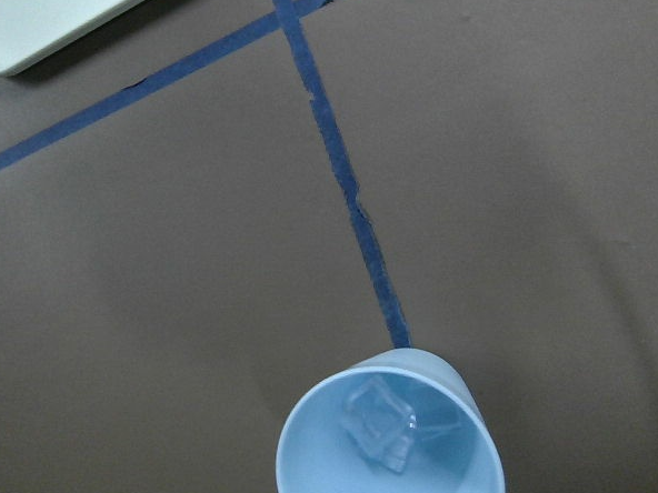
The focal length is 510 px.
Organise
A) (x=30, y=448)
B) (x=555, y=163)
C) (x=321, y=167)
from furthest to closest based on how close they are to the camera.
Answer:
(x=30, y=448)
(x=321, y=167)
(x=555, y=163)

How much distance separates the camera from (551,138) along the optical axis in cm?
23.2

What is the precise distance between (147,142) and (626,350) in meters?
0.260

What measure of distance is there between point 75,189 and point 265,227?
0.393 ft

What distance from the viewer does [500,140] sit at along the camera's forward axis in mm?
238

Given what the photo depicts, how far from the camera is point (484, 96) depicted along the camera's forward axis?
239 millimetres

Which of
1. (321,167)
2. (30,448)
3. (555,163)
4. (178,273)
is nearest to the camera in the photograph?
(555,163)

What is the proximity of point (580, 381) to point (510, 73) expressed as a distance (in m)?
0.143

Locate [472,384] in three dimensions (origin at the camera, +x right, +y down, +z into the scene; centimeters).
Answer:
(6.8, 6.5, 24.2)

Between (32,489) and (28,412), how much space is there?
4.7cm

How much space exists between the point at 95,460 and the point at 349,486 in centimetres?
16.8

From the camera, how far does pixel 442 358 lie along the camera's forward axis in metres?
0.246

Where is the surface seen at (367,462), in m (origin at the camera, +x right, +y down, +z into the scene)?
(0.017, 0.099, 0.234)

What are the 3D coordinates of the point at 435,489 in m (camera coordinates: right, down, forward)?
(0.047, 0.108, 0.228)

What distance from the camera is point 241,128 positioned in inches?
10.63

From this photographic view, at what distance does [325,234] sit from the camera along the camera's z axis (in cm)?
25.9

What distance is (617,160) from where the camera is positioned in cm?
22.5

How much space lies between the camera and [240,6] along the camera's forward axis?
0.269 metres

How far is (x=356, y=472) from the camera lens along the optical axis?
22.4 centimetres

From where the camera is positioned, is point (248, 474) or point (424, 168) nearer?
point (424, 168)

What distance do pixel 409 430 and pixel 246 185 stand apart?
14.6cm

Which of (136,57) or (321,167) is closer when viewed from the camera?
(321,167)

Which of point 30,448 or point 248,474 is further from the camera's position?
point 30,448
